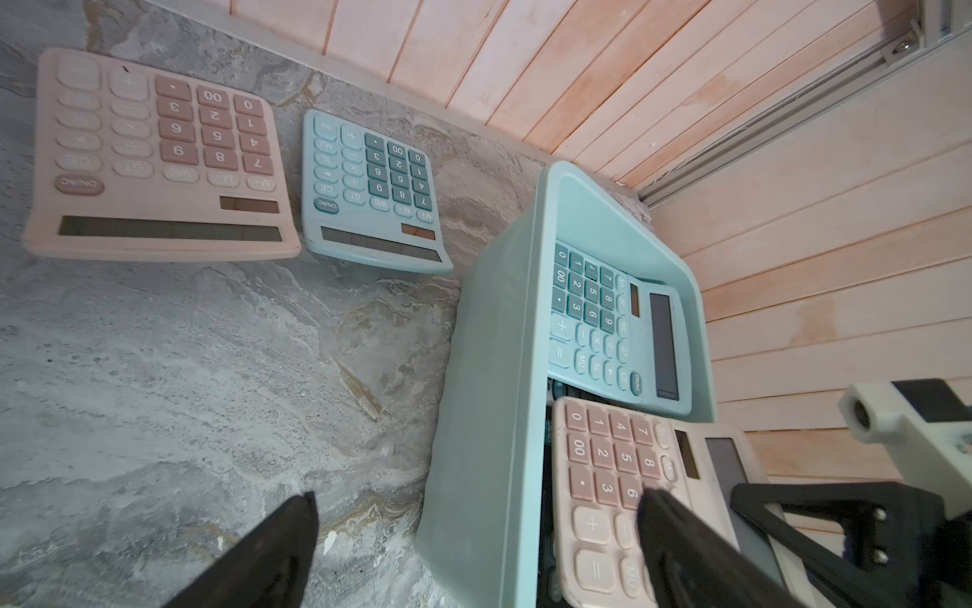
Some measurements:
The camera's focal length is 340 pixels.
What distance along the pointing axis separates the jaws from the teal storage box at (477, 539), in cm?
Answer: About 4.8 centimeters.
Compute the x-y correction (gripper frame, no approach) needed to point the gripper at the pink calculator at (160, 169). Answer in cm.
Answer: Aligning the claw with the pink calculator at (160, 169) in the gripper frame takes 19.4 centimeters left and 6.6 centimeters up.
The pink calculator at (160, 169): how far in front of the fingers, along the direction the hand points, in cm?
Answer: 16.0 centimeters from the fingertips.
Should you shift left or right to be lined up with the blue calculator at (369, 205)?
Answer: That's left.
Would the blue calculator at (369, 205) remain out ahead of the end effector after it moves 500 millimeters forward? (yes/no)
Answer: no
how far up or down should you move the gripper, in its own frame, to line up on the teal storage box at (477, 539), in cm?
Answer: Go 9.6 centimeters down.
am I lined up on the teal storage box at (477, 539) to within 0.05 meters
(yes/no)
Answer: no
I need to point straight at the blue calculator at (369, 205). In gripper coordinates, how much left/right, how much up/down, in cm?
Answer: The gripper should go 8.9 centimeters left and 3.3 centimeters up.
